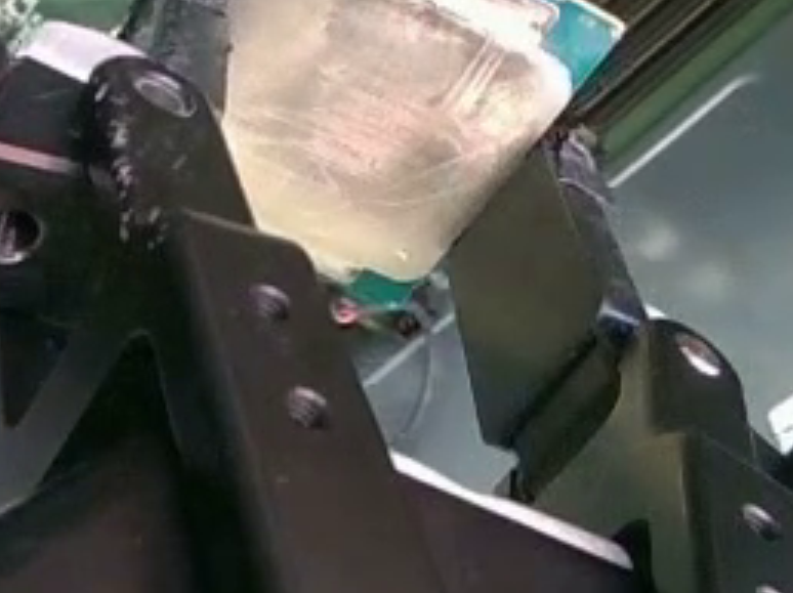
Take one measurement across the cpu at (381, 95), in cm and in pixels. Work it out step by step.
Physical size ≈ 4.0 cm
Opposite edges: (228, 5), (506, 168)
Apparent size = √((506 - 228)² + (168 - 5)²) = 322 px
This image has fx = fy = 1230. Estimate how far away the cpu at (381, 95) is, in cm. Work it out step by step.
Depth = focal length · physical size / apparent size = 1230 · 4.0 / 322 = 15.3 cm
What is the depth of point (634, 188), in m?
0.318
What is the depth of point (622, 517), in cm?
10.0
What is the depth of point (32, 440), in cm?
10.1
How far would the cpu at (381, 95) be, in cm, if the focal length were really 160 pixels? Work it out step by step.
Depth = focal length · physical size / apparent size = 160 · 4.0 / 322 = 2.0 cm
